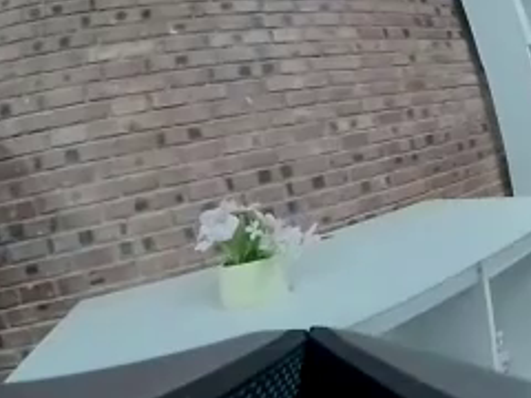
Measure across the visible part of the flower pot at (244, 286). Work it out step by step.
Physical size ≈ 11.5 cm
Edges: (221, 289), (286, 277)
Apparent size = sqrt((286 - 221)^2 + (289 - 277)^2) = 66 px
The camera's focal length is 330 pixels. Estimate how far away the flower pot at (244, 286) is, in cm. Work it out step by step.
Distance from the camera = focal length * physical size / apparent size = 330 * 11.5 / 66 = 57.5 cm
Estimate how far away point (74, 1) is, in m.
0.853
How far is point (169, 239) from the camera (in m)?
0.899
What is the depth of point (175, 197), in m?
0.921
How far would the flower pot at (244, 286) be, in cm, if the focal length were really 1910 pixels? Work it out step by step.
Distance from the camera = focal length * physical size / apparent size = 1910 * 11.5 / 66 = 332.8 cm
